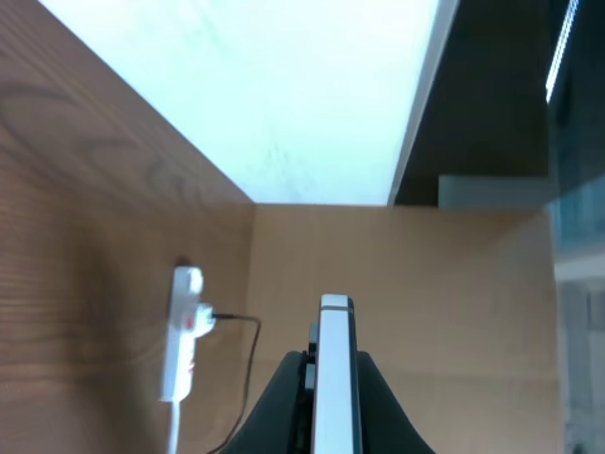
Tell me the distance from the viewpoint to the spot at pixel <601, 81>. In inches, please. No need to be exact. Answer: 101 inches.
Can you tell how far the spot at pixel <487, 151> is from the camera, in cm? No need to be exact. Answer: 85 centimetres.
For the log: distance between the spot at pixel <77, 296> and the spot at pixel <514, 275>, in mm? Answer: 910 millimetres.
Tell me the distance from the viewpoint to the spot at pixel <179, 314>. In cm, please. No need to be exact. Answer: 64 centimetres.
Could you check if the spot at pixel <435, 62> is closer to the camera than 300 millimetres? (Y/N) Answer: N.
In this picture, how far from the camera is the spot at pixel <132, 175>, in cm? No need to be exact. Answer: 54 centimetres.
